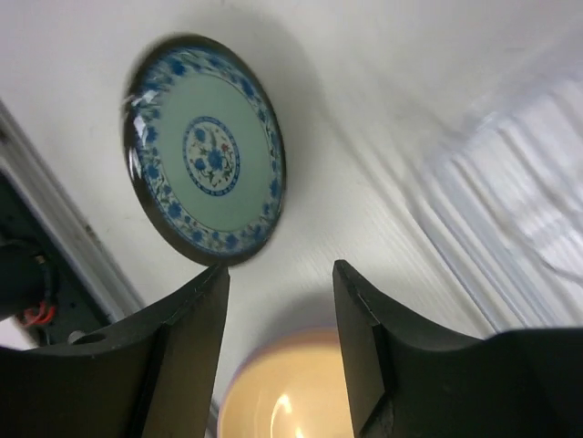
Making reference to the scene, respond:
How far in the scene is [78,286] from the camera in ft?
1.106

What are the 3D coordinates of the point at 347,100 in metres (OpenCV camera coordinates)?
(0.034, -0.076, 0.227)

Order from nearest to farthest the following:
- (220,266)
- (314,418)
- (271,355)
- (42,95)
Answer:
(220,266)
(271,355)
(314,418)
(42,95)

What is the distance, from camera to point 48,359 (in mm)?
42

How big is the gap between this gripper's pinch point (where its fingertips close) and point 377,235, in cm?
11.1

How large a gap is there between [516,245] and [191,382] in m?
0.205

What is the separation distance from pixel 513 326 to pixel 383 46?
192 millimetres

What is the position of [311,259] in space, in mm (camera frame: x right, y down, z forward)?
(13, 27, 259)

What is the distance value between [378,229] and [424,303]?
5.9cm

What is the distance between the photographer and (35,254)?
0.331m

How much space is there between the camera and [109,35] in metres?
0.268

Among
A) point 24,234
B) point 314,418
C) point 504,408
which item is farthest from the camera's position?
point 24,234

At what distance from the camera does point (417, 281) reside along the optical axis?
23.9cm

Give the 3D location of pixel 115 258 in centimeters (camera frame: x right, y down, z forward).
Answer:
(-15.8, 3.3, 31.8)

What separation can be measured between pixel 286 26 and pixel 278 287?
18.0cm

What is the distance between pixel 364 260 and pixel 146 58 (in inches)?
7.77

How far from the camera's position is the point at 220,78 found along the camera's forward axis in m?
0.228

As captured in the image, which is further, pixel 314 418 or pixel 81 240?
pixel 81 240

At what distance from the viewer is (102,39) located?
0.889 feet

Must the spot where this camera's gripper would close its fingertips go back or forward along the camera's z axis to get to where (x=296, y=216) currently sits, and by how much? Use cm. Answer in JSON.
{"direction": "forward", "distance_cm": 10.6}

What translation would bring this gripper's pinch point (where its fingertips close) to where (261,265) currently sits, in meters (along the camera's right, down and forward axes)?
(-0.019, 0.014, 0.124)

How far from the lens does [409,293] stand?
0.797 feet

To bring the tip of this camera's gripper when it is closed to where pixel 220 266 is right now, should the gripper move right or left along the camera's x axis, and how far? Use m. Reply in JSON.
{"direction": "left", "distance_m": 0.022}

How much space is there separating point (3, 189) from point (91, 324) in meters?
0.151

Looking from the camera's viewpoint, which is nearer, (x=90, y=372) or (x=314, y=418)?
(x=90, y=372)

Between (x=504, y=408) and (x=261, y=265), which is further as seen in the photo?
(x=261, y=265)

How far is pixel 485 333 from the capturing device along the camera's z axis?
0.766 ft
